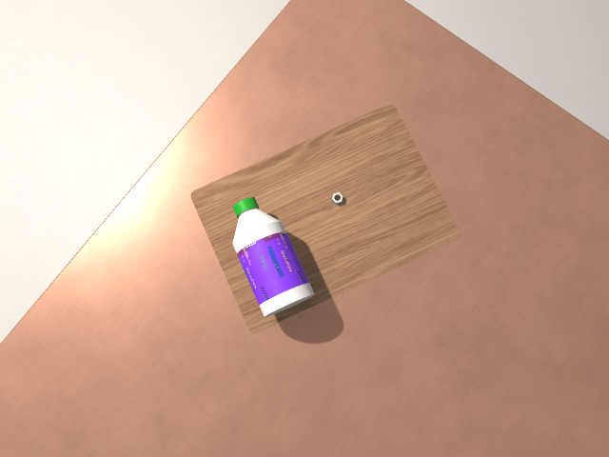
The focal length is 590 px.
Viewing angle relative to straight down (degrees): 10
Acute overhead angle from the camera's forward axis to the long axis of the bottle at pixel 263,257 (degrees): 24
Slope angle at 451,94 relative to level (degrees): 0
